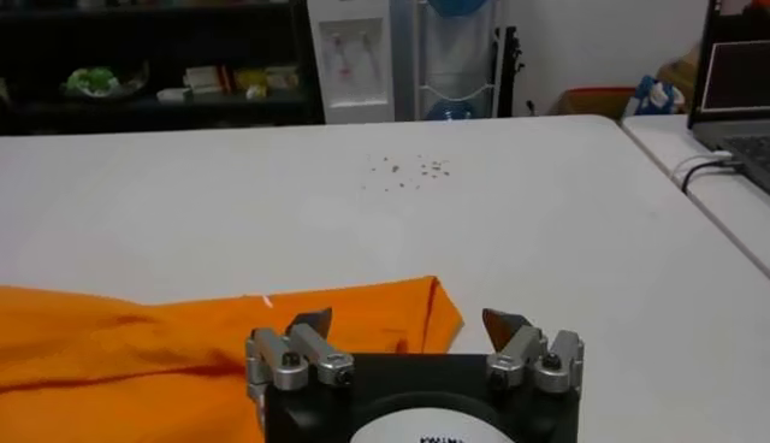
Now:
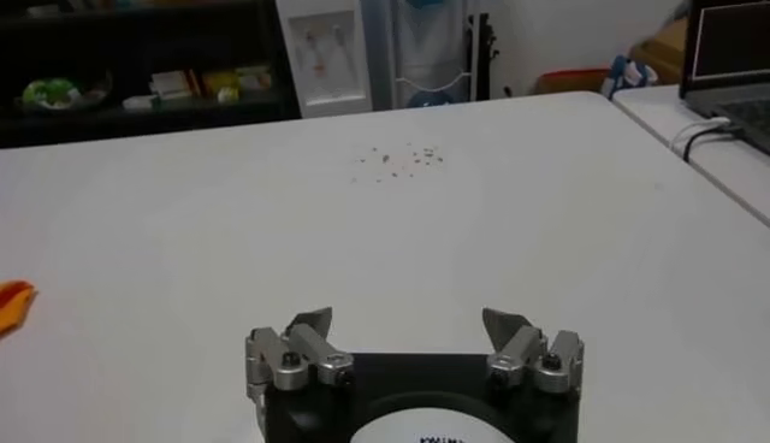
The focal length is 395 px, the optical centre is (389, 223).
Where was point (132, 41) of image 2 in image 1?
[170, 36]
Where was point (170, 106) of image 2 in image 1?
[200, 100]
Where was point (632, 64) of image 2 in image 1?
[659, 85]
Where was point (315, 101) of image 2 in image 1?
[339, 104]
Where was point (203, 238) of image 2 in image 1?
[221, 232]
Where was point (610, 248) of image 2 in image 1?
[595, 271]
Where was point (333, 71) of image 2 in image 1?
[359, 76]
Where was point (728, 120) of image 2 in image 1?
[730, 155]
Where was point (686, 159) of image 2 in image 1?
[684, 190]
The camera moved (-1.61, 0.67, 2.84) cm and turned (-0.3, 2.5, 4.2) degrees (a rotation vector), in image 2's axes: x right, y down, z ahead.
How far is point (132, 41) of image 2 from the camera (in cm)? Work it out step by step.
Same point in image 1: (170, 36)
Lens distortion: small
With the camera's turn undone = (170, 36) rotated by (0.3, -2.5, -4.2) degrees = (133, 46)
Disparity in y = 46 - 41 = 5 px, too small to triangulate
Estimated depth ~ 175.0 cm
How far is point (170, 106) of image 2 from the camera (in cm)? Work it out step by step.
Same point in image 1: (200, 100)
Lens distortion: small
With the camera's turn undone = (200, 100) rotated by (0.3, -2.5, -4.2) degrees = (169, 110)
Disparity in y = 110 - 106 = 4 px, too small to triangulate
Estimated depth ~ 170.4 cm
